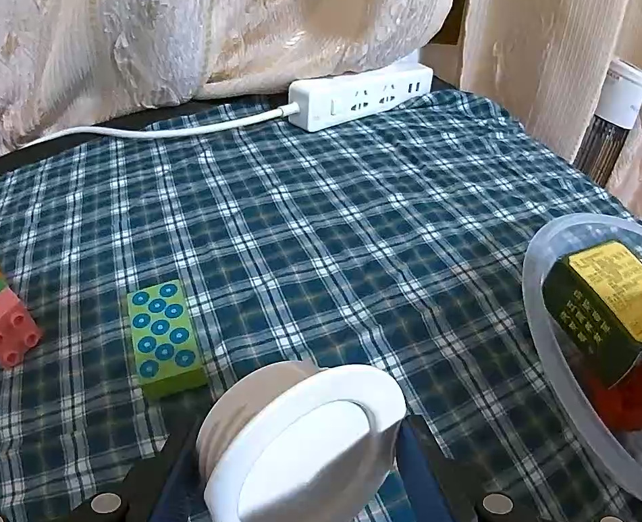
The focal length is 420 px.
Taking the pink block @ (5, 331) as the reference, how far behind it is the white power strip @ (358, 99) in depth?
The front-to-back separation from the pink block @ (5, 331) back to the white power strip @ (358, 99) is 8.9 in.
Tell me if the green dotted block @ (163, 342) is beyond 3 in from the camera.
Yes.
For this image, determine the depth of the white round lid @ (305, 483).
The camera sees the white round lid @ (305, 483) at a depth of 3.8 in.
